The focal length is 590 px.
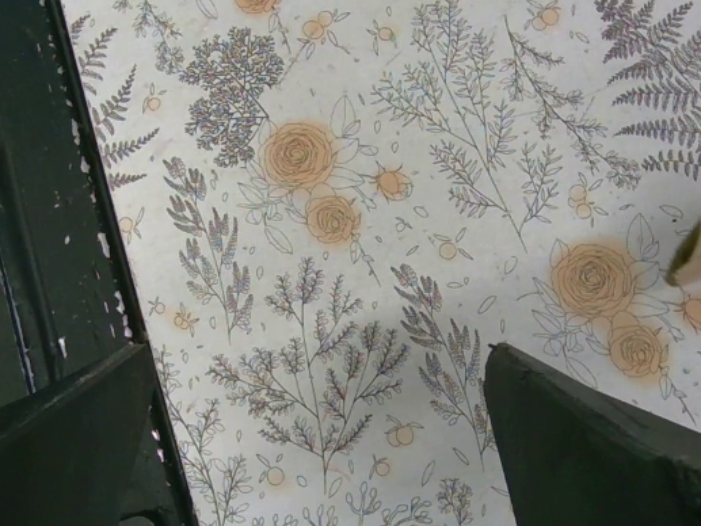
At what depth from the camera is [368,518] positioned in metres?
0.291

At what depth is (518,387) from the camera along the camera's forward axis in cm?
12.5

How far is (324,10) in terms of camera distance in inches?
13.72

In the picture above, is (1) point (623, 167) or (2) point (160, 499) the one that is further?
(1) point (623, 167)

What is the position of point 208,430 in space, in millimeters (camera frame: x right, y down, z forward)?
(-75, 88, 301)

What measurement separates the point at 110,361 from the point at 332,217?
0.207 metres

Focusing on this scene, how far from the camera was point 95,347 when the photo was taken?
0.309 meters

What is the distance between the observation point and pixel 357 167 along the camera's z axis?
0.329 meters

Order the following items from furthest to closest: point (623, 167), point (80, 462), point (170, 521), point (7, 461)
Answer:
point (623, 167) > point (170, 521) > point (80, 462) > point (7, 461)

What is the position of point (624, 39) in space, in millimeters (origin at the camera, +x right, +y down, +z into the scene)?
(154, -125, 341)

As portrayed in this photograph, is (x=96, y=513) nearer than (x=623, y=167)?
Yes

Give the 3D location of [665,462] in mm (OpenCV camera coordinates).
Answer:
(40, 26, 76)

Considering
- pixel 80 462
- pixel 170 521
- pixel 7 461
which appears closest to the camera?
pixel 7 461

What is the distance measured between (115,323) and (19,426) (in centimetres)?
23.8

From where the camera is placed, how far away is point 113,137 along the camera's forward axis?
33.5 centimetres

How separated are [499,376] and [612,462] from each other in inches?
2.11

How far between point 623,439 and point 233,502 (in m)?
0.250

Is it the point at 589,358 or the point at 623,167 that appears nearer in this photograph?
the point at 589,358

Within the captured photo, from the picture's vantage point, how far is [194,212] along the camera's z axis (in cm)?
32.5

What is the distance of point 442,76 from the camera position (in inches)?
13.33

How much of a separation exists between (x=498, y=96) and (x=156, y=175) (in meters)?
0.197

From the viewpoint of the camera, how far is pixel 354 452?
0.977ft

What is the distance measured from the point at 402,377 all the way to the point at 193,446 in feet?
0.377
